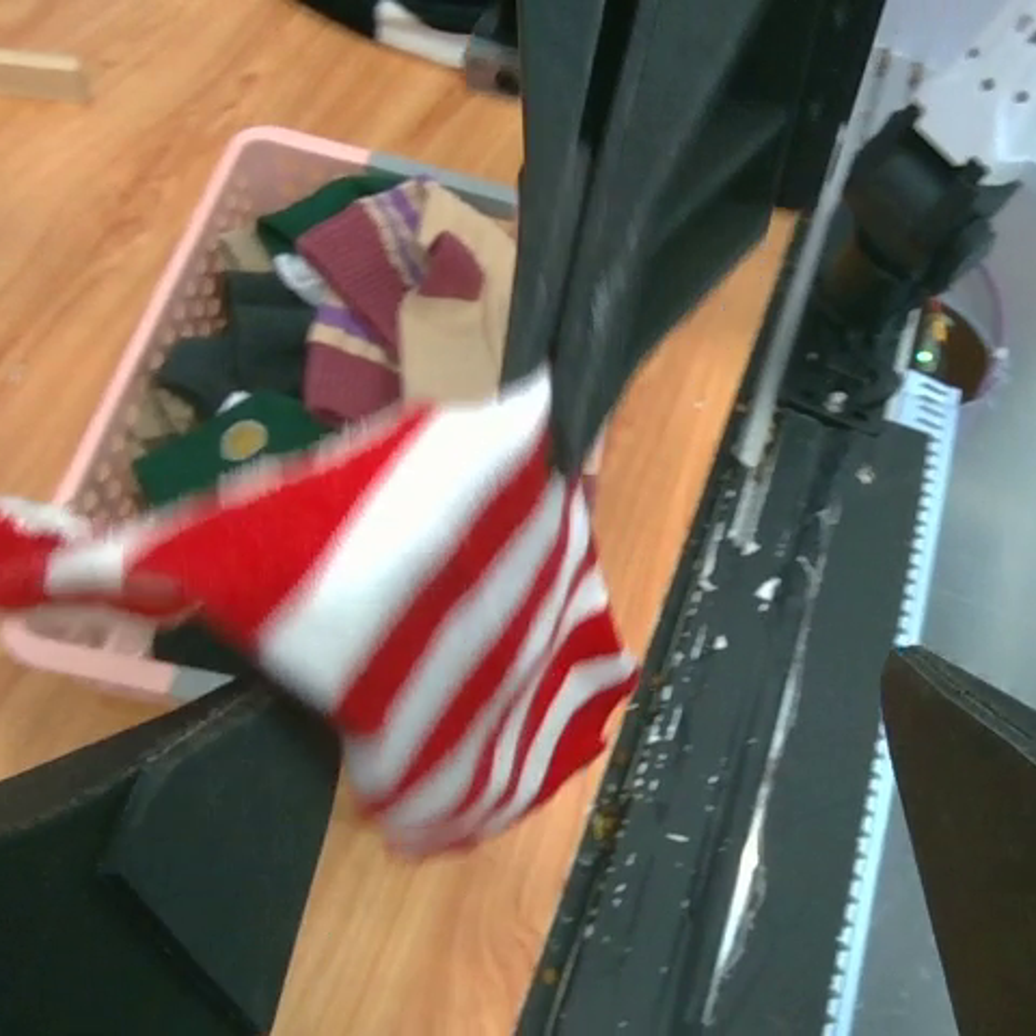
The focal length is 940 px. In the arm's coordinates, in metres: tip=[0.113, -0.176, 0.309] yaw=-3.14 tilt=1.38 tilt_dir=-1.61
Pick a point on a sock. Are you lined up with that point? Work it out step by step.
Sock: at (430, 626)
Where the gripper would land if it went straight down: (563, 735)
Gap right in the image: about -0.029 m
Gap up in the image: about -0.005 m, ignoring height (the point only appears above the landing spot because of the viewpoint)
Image right, in the arm's axes = (cos(yaw), sin(yaw)) = (cos(-3.14), sin(-3.14)) = (-1.000, -0.002)
Image up, in the arm's axes = (-sin(yaw), cos(yaw)) = (0.002, -1.000)
Move = gap right * image right + gap up * image up = -0.029 * (-1.000, -0.002) + (-0.005) * (0.002, -1.000) = (0.029, 0.005) m
New position = tip + move = (0.113, -0.176) + (0.029, 0.005) = (0.142, -0.171) m
Length of the move = sqrt(0.029^2 + 0.005^2) = 0.029 m
Lined up (within 0.02 m)? 0.029 >= 0.02, so no
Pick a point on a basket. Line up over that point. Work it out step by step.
Basket: at (283, 162)
Where the gripper would land if it went straight down: (563, 735)
Gap right in the image: about -0.135 m
Gap up in the image: about 0.338 m
Image right, in the arm's axes = (cos(yaw), sin(yaw)) = (cos(-3.14), sin(-3.14)) = (-1.000, -0.002)
Image up, in the arm's axes = (-sin(yaw), cos(yaw)) = (0.002, -1.000)
Move = gap right * image right + gap up * image up = -0.135 * (-1.000, -0.002) + 0.338 * (0.002, -1.000) = (0.136, -0.338) m
New position = tip + move = (0.113, -0.176) + (0.136, -0.338) = (0.249, -0.514) m
Length of the move = sqrt(0.136^2 + (-0.338)^2) = 0.364 m
Lined up before moving (within 0.02 m)? 0.364 >= 0.02, so no
